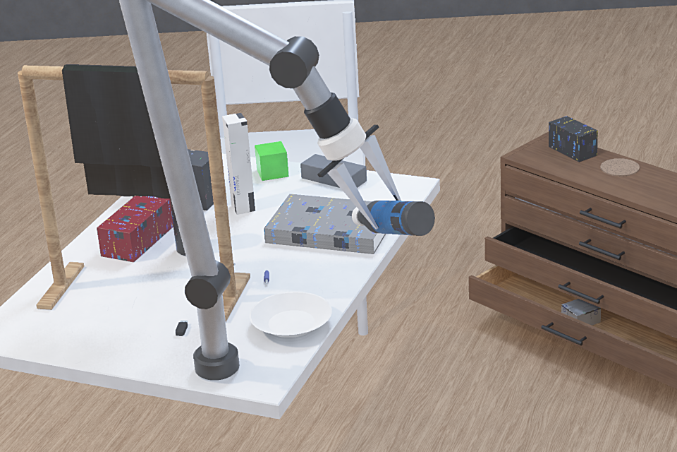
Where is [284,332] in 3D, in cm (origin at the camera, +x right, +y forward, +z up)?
(-9.4, 255.4, -18.5)

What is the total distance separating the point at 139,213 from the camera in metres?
2.85

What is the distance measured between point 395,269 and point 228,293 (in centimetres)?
184.1

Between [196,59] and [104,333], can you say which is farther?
[196,59]

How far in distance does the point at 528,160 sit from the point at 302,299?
150.4 cm

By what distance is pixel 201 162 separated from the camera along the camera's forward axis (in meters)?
2.96

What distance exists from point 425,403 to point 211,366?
1.49 m

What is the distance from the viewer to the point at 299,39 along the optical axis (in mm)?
2143

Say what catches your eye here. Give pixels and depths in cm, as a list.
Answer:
- book [320, 225]: 283.6 cm
- block [271, 160]: 308.2 cm

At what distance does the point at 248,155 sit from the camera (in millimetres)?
2918

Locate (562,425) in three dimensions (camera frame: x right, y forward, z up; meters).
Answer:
(0.567, 3.704, -0.504)

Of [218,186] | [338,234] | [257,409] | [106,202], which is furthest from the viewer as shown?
[106,202]

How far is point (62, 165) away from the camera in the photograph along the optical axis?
5257 mm

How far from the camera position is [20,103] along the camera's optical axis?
579.5cm

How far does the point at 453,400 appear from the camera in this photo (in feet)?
12.55

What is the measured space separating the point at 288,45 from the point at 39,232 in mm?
2852

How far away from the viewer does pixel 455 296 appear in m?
4.29

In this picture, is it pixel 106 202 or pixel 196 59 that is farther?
pixel 196 59
